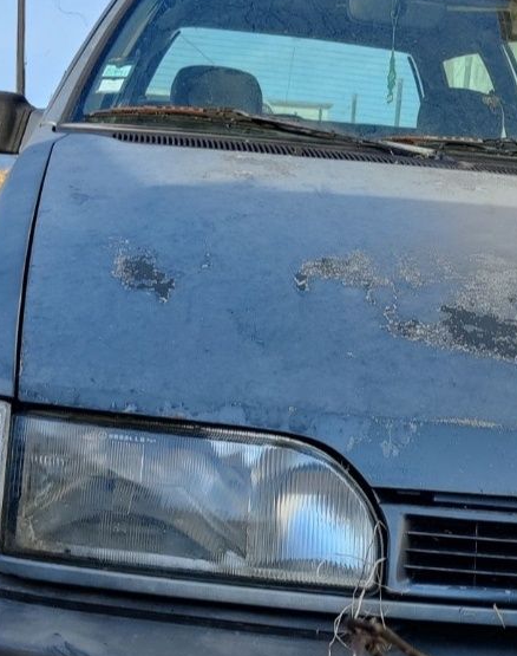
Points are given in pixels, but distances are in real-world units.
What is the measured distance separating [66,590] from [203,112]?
137 centimetres

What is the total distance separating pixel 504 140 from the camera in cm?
265

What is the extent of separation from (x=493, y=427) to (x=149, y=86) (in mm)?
1547

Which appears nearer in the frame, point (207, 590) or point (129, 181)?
point (207, 590)

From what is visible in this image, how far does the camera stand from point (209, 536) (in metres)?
1.51

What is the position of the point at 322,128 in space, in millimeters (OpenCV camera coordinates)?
(144, -433, 2582)

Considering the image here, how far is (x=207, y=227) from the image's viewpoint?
190 centimetres

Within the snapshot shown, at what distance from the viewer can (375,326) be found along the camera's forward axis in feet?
5.40

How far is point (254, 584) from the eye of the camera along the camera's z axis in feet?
4.93

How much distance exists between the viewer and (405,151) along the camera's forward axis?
96.9 inches

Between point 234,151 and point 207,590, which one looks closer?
point 207,590

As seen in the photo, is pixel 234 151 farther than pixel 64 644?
Yes

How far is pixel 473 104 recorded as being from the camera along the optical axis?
283 centimetres

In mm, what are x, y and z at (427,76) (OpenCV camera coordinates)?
(417, -607, 2867)

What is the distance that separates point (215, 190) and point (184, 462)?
692mm

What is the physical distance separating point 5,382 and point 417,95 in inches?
60.9

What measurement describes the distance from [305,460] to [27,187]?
897 millimetres

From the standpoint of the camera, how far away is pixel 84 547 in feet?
5.03

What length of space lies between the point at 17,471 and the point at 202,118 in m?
1.26

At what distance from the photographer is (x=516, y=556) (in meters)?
1.50

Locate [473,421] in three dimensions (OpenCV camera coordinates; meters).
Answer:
(0.29, 0.12, 1.50)
